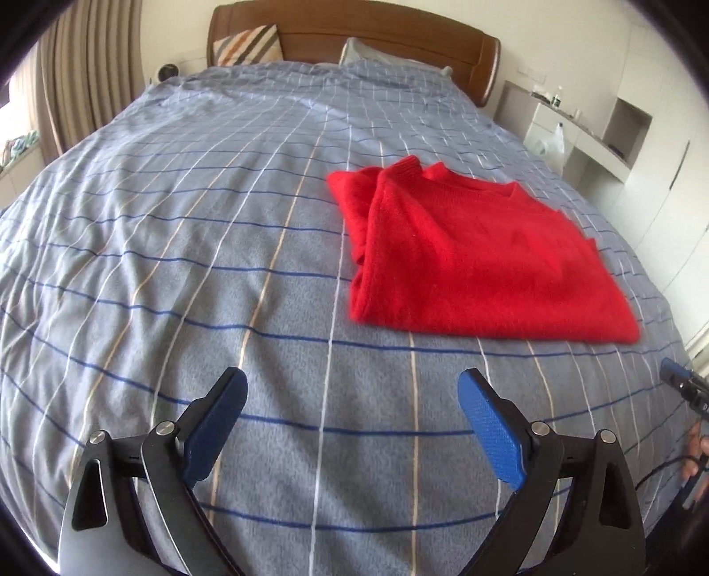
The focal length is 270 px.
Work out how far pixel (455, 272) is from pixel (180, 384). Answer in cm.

approx. 19.0 centimeters

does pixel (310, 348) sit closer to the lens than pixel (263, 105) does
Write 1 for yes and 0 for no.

1

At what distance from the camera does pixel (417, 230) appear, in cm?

approx. 20.2 centimeters

